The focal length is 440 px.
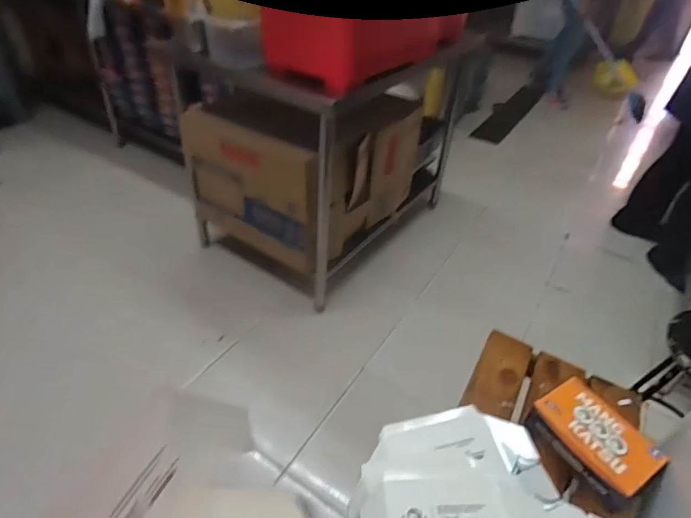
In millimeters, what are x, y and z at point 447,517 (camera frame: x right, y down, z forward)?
(147, 372, 635)

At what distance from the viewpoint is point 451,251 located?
2.046 metres

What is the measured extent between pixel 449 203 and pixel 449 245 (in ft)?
0.802

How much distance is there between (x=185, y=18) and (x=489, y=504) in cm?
129.1

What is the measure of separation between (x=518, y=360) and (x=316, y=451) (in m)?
0.632

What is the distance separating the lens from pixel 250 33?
1.134 metres

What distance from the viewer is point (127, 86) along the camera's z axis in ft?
6.771

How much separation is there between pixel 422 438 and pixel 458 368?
2.499ft

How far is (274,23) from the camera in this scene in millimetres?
1086

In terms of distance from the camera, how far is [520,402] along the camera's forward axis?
0.829m

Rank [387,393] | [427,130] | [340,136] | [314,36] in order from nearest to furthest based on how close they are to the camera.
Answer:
[314,36], [340,136], [387,393], [427,130]

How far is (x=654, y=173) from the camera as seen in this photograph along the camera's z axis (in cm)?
199.7

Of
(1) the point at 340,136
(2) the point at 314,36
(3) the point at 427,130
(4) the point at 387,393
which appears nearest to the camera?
(2) the point at 314,36

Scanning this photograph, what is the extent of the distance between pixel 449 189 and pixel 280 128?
1036 millimetres

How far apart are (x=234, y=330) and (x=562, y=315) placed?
130.4cm

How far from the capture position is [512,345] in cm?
92.2

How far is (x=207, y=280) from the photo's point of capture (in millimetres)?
1777

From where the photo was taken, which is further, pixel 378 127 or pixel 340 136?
pixel 378 127

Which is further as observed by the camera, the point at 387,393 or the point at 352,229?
the point at 352,229

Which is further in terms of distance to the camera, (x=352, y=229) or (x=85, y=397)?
(x=352, y=229)

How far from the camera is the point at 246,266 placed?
1795mm

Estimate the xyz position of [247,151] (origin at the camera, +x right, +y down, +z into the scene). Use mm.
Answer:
(-291, -319, 1296)

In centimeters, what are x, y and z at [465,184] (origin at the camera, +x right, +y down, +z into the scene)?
(61.1, -37.9, 224.4)
